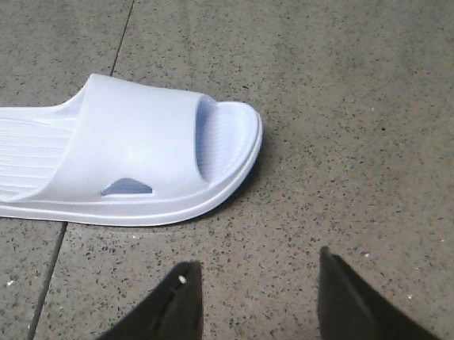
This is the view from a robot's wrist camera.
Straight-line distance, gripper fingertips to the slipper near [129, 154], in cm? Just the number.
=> 16.0
